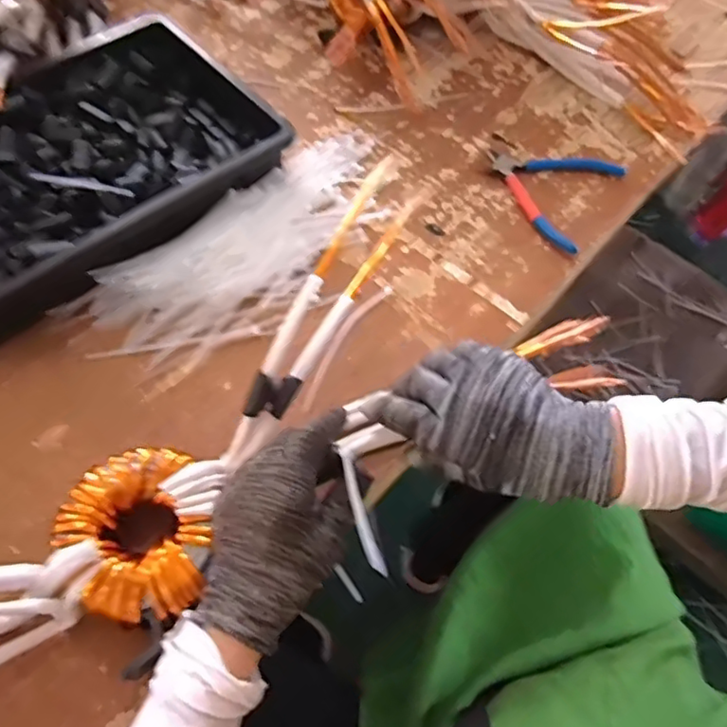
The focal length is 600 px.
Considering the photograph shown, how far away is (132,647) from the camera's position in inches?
16.97

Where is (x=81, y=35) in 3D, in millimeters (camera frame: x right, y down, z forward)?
(-319, -373, 683)

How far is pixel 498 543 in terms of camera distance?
0.67 m

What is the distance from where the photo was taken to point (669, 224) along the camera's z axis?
1.53 meters

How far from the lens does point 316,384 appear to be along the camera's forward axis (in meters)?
0.52

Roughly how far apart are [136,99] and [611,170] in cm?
50.8

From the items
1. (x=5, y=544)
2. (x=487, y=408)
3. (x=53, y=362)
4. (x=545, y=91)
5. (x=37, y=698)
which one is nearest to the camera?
(x=487, y=408)

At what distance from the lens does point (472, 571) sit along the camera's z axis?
65.5cm

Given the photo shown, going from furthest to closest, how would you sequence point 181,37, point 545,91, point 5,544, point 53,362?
point 545,91 > point 181,37 > point 53,362 > point 5,544

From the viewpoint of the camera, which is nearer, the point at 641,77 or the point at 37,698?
the point at 37,698

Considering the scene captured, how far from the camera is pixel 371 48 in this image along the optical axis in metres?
0.72

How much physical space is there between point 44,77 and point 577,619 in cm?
75.4

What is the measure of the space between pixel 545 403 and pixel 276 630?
207 mm

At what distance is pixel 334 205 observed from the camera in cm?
59.9

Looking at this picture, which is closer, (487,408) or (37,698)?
(487,408)

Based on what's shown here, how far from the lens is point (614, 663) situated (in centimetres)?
52.7

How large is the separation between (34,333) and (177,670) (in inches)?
12.82

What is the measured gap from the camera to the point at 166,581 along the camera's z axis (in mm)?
392

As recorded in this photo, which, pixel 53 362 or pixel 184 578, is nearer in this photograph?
pixel 184 578

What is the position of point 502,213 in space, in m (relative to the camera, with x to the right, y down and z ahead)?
(0.142, -0.153, 0.611)

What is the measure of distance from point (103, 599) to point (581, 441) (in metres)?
0.31

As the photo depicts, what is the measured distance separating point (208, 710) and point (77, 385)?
0.967 ft

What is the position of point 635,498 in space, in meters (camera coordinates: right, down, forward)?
(0.159, 0.079, 0.352)
